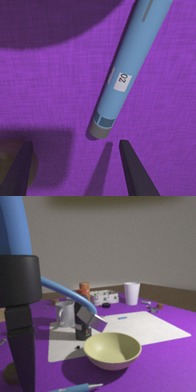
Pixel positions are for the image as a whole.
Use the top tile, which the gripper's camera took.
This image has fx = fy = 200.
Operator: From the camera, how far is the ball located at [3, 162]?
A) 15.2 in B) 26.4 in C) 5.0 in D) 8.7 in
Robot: C)
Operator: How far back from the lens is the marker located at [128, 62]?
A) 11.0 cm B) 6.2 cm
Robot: A)
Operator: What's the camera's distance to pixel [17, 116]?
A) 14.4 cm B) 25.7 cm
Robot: A)
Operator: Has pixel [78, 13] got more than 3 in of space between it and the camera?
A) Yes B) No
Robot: A)
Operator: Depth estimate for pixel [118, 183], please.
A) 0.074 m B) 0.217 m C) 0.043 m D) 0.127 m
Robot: B)
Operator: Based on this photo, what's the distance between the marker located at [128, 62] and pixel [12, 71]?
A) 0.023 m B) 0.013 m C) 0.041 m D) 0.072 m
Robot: D)
